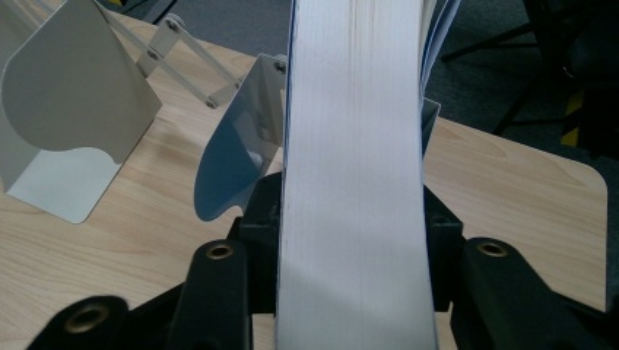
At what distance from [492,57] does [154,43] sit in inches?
52.01

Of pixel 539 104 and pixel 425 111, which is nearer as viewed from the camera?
pixel 425 111

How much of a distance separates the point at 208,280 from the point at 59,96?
226mm

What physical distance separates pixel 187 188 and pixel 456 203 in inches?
10.70

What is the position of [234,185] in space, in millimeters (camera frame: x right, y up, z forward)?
(-54, -8, 230)

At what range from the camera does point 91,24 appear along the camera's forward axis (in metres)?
0.22

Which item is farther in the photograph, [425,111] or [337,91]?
[425,111]

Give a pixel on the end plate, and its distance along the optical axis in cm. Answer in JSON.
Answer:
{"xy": [244, 146], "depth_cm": 22.3}

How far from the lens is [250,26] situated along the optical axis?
48.26 inches

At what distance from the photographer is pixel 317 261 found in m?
0.07

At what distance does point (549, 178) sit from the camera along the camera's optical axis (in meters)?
0.34

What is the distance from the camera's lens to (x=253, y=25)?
4.035 feet

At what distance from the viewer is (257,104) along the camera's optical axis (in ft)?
0.70

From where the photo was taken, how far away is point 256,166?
0.26 m

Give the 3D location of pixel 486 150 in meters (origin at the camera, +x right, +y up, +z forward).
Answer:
(0.194, 0.026, 0.344)

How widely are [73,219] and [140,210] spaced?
0.205 feet

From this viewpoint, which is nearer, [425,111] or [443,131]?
[425,111]

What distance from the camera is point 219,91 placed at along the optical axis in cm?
27.3
